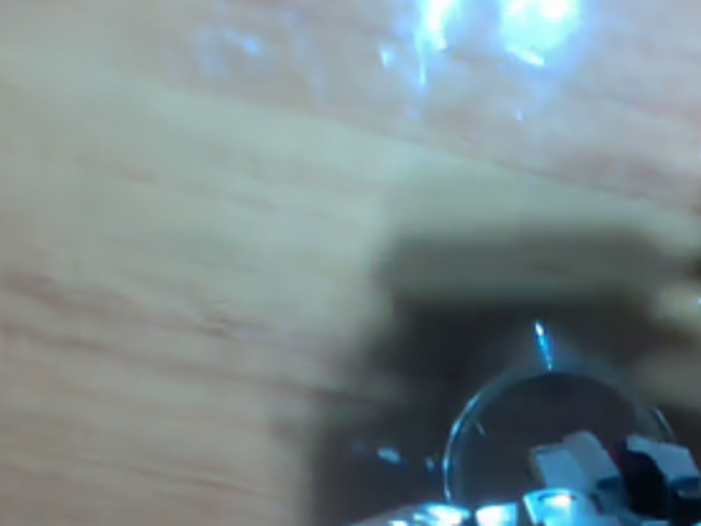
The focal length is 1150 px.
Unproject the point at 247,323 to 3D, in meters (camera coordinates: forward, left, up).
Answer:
(0.446, 0.039, -0.023)

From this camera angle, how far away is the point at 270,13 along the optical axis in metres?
0.42

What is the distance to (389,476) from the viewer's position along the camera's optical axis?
450 millimetres

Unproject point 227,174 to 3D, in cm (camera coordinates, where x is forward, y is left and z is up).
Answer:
(43.6, 4.7, 3.4)

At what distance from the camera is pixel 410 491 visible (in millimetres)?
450

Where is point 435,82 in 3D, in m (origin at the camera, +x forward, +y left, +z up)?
(0.423, -0.032, 0.067)

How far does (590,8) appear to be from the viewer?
1.354ft

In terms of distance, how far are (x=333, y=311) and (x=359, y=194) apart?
46 mm

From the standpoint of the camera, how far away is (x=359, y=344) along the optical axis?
44.3 cm

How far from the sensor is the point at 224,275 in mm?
443

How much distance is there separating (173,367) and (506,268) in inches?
5.28

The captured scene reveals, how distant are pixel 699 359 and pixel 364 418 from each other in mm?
130

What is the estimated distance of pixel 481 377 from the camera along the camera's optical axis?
0.44m

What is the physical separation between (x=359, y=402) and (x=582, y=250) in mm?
104

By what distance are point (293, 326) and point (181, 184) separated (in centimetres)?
6.9

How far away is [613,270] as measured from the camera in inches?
16.87

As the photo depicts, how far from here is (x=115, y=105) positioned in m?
0.43

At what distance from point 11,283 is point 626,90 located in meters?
0.24

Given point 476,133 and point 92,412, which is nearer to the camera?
point 476,133
